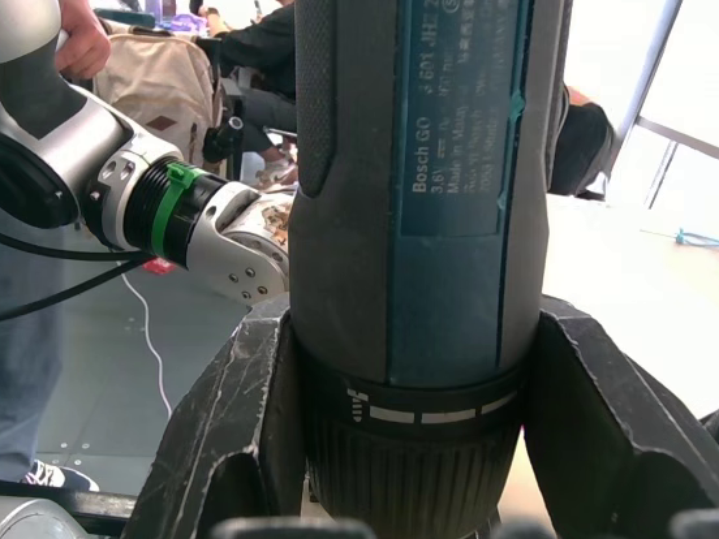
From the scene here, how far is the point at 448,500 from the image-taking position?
80mm

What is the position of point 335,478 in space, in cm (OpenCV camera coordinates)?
(-0.4, 3.4, 8.3)

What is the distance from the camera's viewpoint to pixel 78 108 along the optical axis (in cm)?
25.4

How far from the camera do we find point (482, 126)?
60mm

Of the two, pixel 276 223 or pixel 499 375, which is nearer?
pixel 499 375

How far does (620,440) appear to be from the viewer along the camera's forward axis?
0.058m

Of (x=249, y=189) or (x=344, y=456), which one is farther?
(x=249, y=189)

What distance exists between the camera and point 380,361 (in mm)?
69

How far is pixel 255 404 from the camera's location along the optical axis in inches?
2.44

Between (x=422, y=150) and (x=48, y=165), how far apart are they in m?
0.241

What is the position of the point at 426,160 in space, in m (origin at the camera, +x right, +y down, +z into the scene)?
(0.008, -0.013, 0.060)

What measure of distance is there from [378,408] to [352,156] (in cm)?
3.5

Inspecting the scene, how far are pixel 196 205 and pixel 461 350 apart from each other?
8.77 inches

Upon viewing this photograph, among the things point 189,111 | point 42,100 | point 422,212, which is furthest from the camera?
point 189,111

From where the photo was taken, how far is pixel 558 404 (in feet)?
0.234

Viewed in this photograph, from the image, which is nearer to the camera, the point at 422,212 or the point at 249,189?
the point at 422,212

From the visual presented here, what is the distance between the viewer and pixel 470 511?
0.275ft

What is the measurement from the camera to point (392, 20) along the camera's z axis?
57 millimetres

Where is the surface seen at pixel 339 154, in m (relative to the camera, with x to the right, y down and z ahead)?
(-0.002, -0.014, 0.063)

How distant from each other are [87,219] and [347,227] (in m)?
0.249

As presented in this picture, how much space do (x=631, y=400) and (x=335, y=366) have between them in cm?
3.8

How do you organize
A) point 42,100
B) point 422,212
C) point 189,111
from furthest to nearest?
point 189,111
point 42,100
point 422,212
